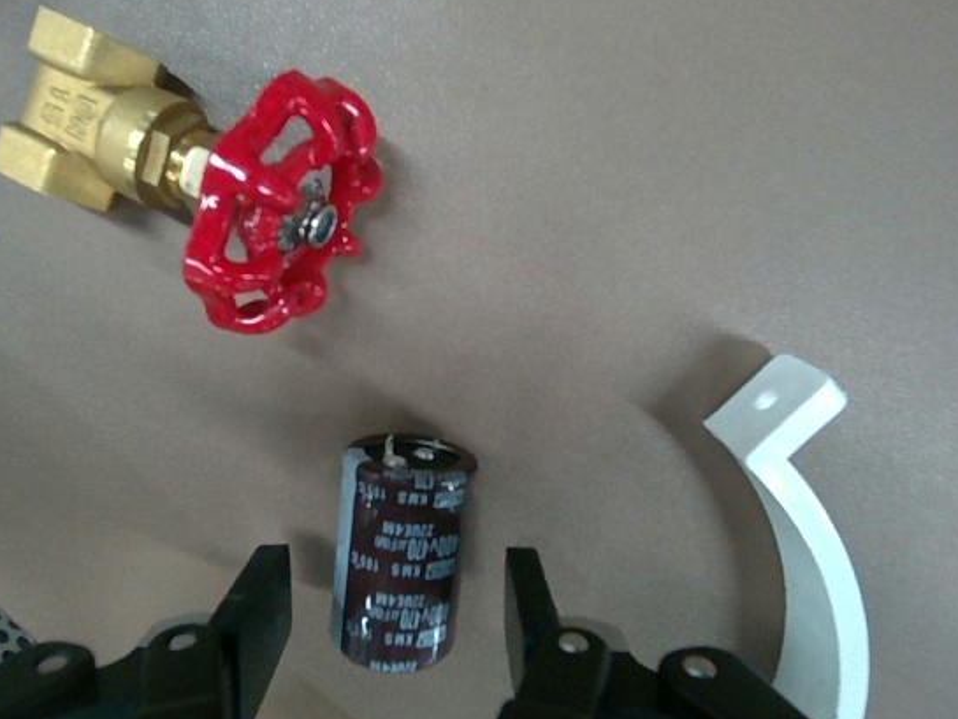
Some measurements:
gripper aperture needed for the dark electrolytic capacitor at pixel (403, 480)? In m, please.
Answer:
0.027 metres
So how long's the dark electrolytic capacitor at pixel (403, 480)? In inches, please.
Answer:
2.0 inches
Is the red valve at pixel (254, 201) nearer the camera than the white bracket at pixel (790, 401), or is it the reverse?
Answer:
the red valve
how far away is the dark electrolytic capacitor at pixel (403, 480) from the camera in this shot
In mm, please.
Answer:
142 millimetres
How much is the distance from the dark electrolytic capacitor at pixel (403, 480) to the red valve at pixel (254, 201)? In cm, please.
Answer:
6.4 centimetres
